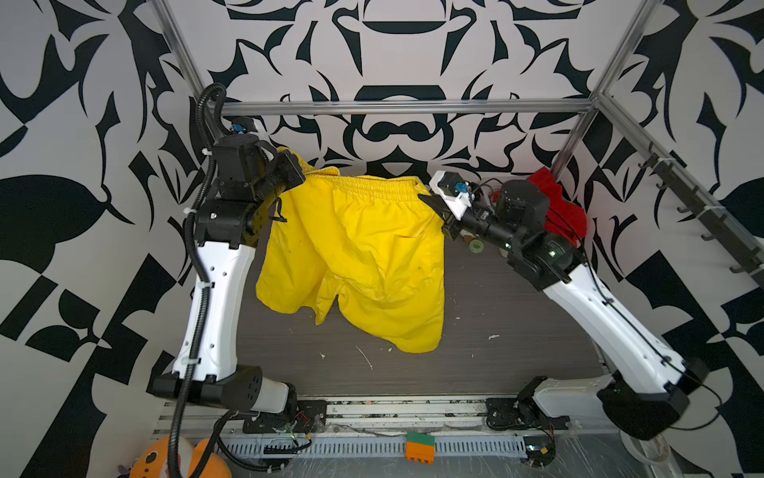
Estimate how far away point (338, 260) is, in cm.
74.6
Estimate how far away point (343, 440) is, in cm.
72.4
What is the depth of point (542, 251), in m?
0.458
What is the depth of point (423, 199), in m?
0.617
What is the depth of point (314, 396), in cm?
78.5
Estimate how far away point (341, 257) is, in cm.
74.6
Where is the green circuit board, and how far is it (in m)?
(540, 448), 0.722 m
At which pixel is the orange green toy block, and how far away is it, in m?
(420, 447), 0.706 m
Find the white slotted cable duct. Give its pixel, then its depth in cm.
(385, 445), 71.7 cm
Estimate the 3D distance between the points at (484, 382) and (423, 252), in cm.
42.3
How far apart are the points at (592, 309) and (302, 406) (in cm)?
68.8
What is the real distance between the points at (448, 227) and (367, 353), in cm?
50.0
